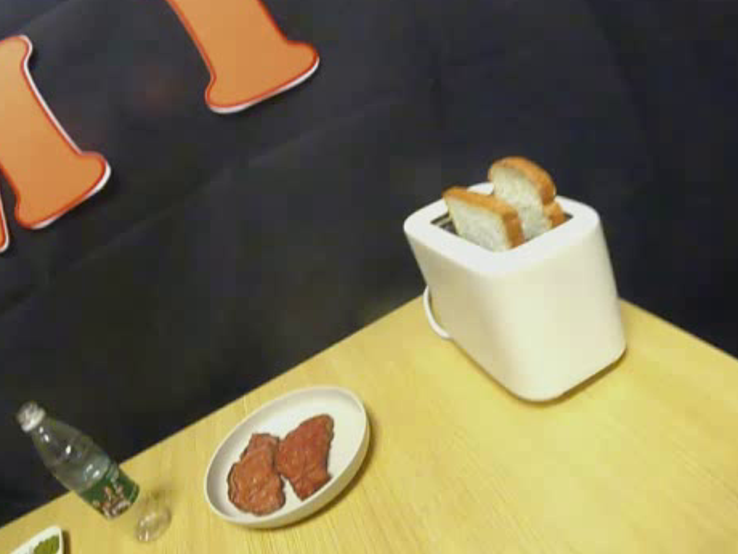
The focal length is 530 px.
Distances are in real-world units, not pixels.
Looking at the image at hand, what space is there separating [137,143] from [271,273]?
273 mm

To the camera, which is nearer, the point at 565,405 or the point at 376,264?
the point at 565,405

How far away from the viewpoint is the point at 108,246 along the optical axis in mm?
624

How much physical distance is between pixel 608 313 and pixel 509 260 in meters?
0.119

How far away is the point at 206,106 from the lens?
2.013ft

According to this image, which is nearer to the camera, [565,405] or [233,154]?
[565,405]

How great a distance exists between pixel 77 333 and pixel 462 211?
547mm

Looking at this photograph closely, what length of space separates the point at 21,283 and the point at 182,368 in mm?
277

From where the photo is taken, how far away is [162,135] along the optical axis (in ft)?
1.978

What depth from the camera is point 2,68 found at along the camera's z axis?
0.510 meters

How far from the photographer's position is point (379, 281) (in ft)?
2.483

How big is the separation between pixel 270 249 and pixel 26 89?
43.4cm

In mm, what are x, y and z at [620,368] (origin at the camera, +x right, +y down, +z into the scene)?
(239, 90, 442)

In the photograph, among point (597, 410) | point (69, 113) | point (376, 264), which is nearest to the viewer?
point (597, 410)

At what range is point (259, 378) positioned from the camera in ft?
2.464

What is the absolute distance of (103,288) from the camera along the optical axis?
2.092ft

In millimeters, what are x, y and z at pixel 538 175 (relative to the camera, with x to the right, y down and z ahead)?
(142, -99, 413)

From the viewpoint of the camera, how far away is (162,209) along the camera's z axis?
634mm

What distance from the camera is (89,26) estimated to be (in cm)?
52.3

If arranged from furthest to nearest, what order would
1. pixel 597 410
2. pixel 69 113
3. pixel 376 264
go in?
pixel 376 264 → pixel 69 113 → pixel 597 410

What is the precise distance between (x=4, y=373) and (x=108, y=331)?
0.197 m

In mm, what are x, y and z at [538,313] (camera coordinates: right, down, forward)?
(134, 30, 394)

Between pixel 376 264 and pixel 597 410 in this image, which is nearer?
pixel 597 410
